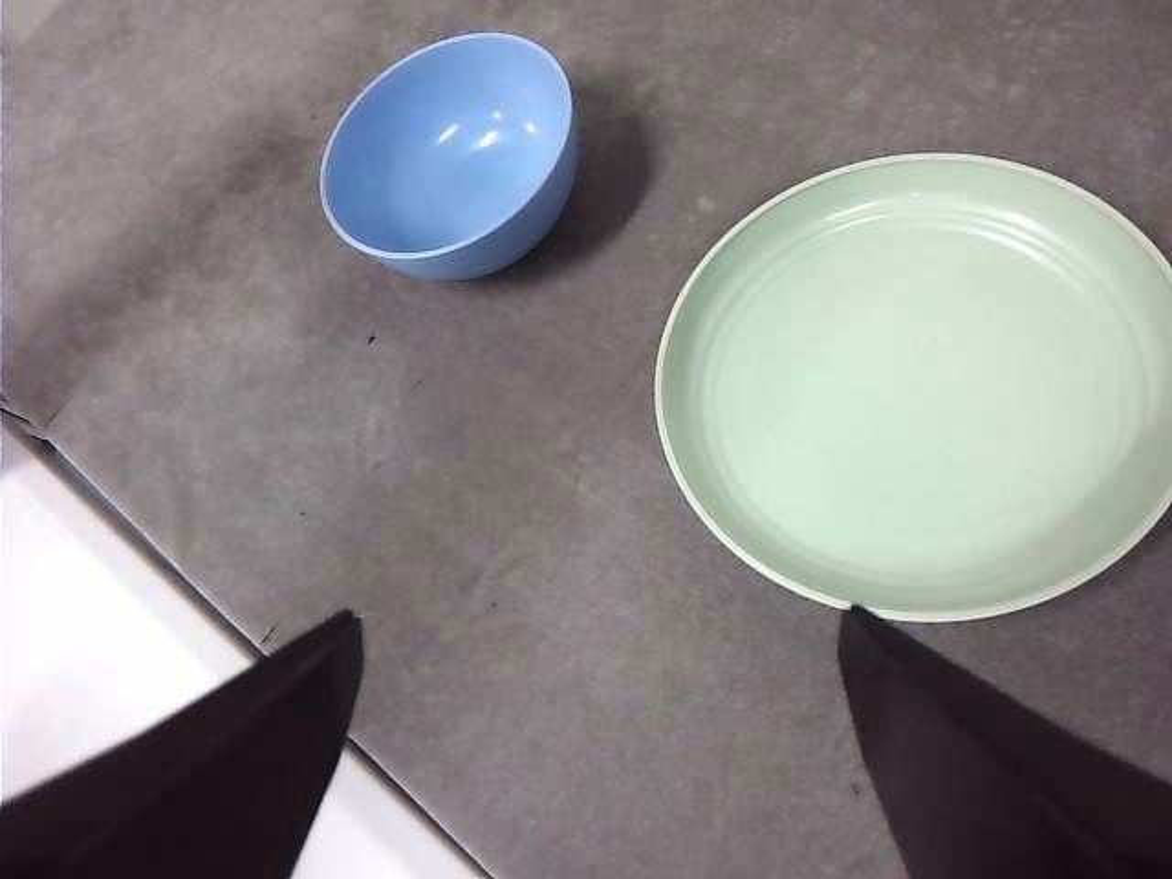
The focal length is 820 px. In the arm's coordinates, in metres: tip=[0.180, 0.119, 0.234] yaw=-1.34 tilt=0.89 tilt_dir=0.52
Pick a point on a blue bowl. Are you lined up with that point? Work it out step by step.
Blue bowl: pixel (447, 158)
Where the gripper would land, going straight down: (791, 771)
Error right in the picture ~ -0.156 m
Error up in the picture ~ 0.321 m
Picture right, in the arm's axes = (cos(yaw), sin(yaw)) = (cos(-1.34), sin(-1.34)) = (0.229, -0.973)
Picture up, in the arm's axes = (-sin(yaw), cos(yaw)) = (0.973, 0.229)
Move = error right * picture right + error up * picture up = -0.156 * (0.229, -0.973) + 0.321 * (0.973, 0.229) = (0.277, 0.225) m
New position = tip + move = (0.180, 0.119) + (0.277, 0.225) = (0.457, 0.344) m
Distance to move = sqrt(0.277**2 + 0.225**2) = 0.357 m
Lined up (within 0.02 m)? 0.357 >= 0.02, so no
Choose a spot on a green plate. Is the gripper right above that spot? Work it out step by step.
Green plate: pixel (923, 385)
Where the gripper would land, going straight down: (791, 771)
Error right in the picture ~ 0.069 m
Error up in the picture ~ 0.145 m
Picture right, in the arm's axes = (cos(yaw), sin(yaw)) = (cos(-1.34), sin(-1.34)) = (0.229, -0.973)
Picture up, in the arm's axes = (-sin(yaw), cos(yaw)) = (0.973, 0.229)
Move = error right * picture right + error up * picture up = 0.069 * (0.229, -0.973) + 0.145 * (0.973, 0.229) = (0.157, -0.034) m
New position = tip + move = (0.180, 0.119) + (0.157, -0.034) = (0.337, 0.085) m
Distance to move = sqrt(0.157**2 + (-0.034)**2) = 0.161 m
Lined up (within 0.02 m)? 0.161 >= 0.02, so no
